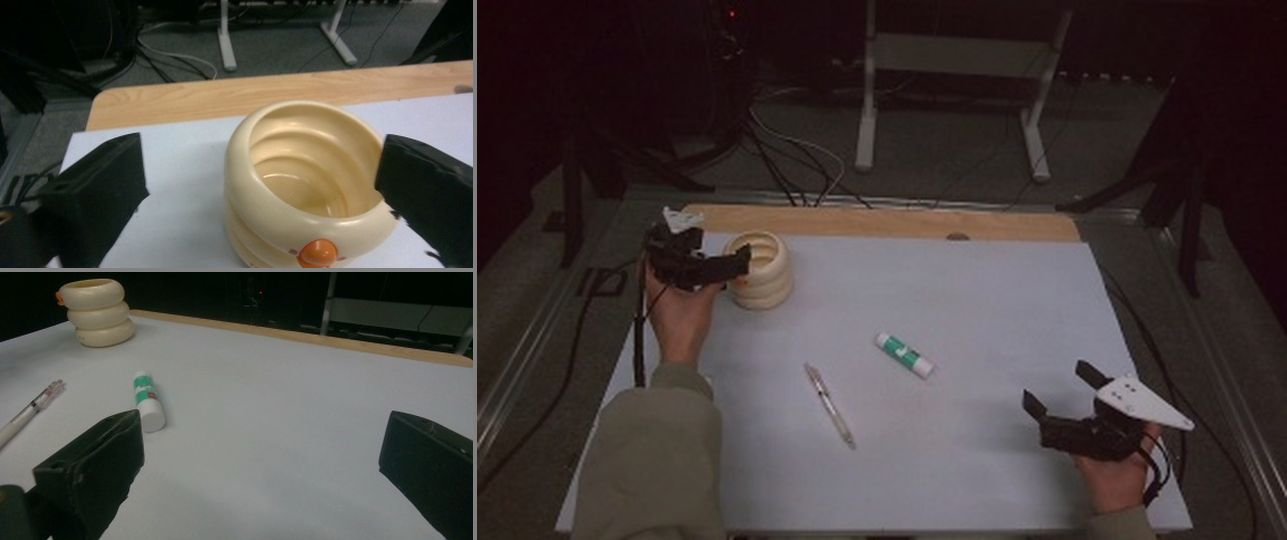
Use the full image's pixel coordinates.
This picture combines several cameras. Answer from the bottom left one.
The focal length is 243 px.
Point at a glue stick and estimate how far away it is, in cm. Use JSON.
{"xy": [149, 402], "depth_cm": 25.2}
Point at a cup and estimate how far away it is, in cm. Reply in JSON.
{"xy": [97, 310], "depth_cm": 40.1}
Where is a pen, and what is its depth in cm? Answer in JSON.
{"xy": [28, 415], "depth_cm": 27.3}
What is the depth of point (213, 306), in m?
1.550
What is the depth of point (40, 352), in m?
0.429
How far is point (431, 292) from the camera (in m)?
1.405
